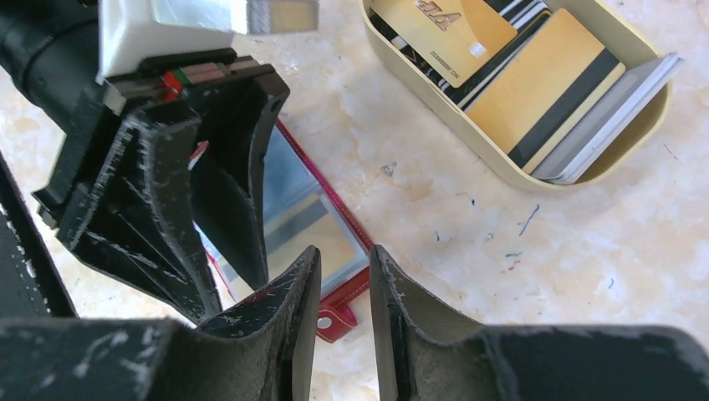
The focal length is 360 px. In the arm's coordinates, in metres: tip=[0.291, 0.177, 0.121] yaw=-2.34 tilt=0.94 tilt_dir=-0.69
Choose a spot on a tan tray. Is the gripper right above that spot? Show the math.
Tan tray: at (614, 31)
Going straight down, the gripper lands at: (361, 243)
Offset right in the image: about 0.147 m
Offset up in the image: about 0.124 m
Image right, in the arm's axes = (cos(yaw), sin(yaw)) = (cos(-2.34), sin(-2.34)) = (-0.696, -0.718)
Image up, in the arm's axes = (-sin(yaw), cos(yaw)) = (0.718, -0.696)
Move = offset right * image right + offset up * image up = 0.147 * (-0.696, -0.718) + 0.124 * (0.718, -0.696) = (-0.013, -0.192) m
Goal = tip + move = (0.291, 0.177) + (-0.013, -0.192) = (0.278, -0.015) m
Length of the move = sqrt((-0.013)^2 + (-0.192)^2) = 0.192 m
Lined up (within 0.02 m)? 0.192 >= 0.02, so no
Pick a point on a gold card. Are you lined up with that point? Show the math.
Gold card: at (456, 31)
Going straight down, the gripper lands at: (361, 243)
Offset right in the image: about 0.063 m
Offset up in the image: about 0.139 m
Image right, in the arm's axes = (cos(yaw), sin(yaw)) = (cos(-2.34), sin(-2.34)) = (-0.696, -0.718)
Image up, in the arm's axes = (-sin(yaw), cos(yaw)) = (0.718, -0.696)
Move = offset right * image right + offset up * image up = 0.063 * (-0.696, -0.718) + 0.139 * (0.718, -0.696) = (0.056, -0.142) m
Goal = tip + move = (0.291, 0.177) + (0.056, -0.142) = (0.347, 0.035) m
Length of the move = sqrt(0.056^2 + (-0.142)^2) = 0.153 m
Lined up (within 0.02 m)? 0.153 >= 0.02, so no
